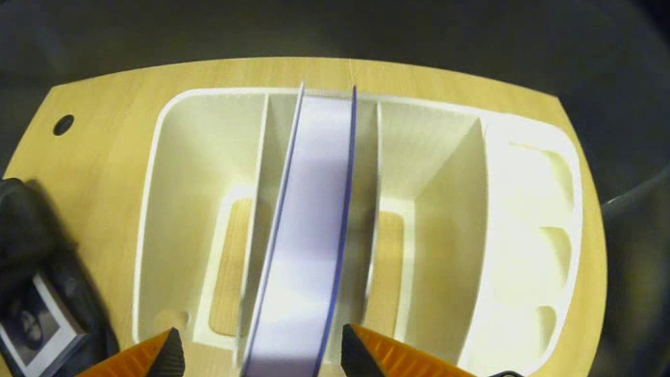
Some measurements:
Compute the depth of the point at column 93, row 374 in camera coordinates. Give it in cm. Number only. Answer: 6.9
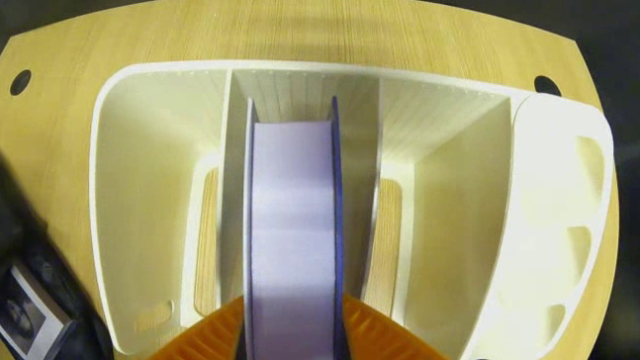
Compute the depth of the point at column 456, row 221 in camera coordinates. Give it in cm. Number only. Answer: 22.6
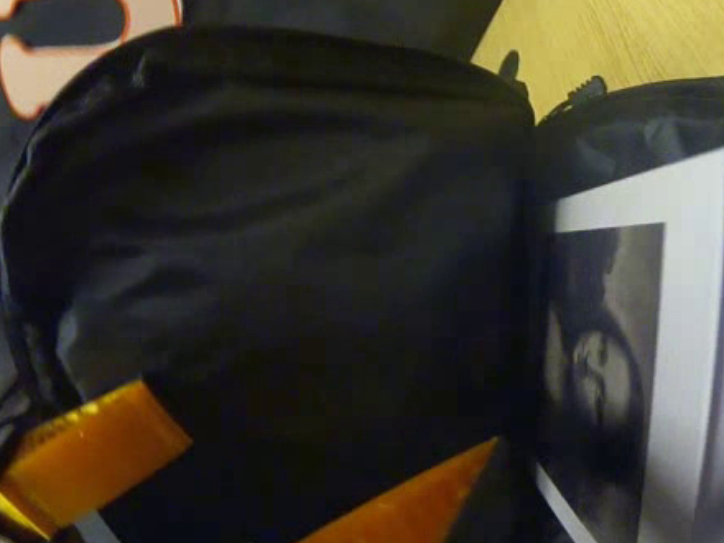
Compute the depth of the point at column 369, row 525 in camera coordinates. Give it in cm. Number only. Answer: 11.4
